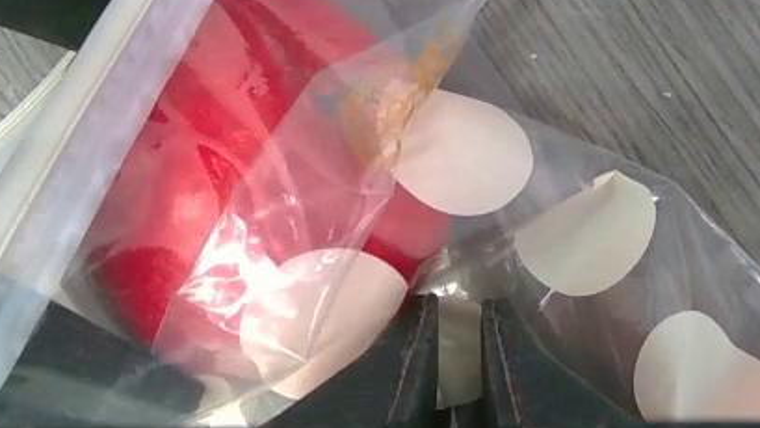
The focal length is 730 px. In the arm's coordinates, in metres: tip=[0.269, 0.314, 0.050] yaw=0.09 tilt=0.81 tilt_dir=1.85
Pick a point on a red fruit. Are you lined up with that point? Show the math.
Red fruit: pixel (240, 172)
Spot straight below the gripper: (456, 309)
Offset right in the picture ≈ -0.041 m
Offset up in the picture ≈ 0.028 m
Picture right, in the arm's axes = (cos(yaw), sin(yaw)) = (cos(0.09), sin(0.09)) = (0.996, 0.090)
Picture up, in the arm's axes = (-sin(yaw), cos(yaw)) = (-0.090, 0.996)
Move = offset right * picture right + offset up * picture up = -0.041 * (0.996, 0.090) + 0.028 * (-0.090, 0.996) = (-0.043, 0.024) m
Target = tip + move = (0.269, 0.314) + (-0.043, 0.024) = (0.226, 0.338) m
Length of the move = sqrt((-0.043)^2 + 0.024^2) = 0.049 m
Lined up (within 0.02 m)? 0.049 >= 0.02, so no
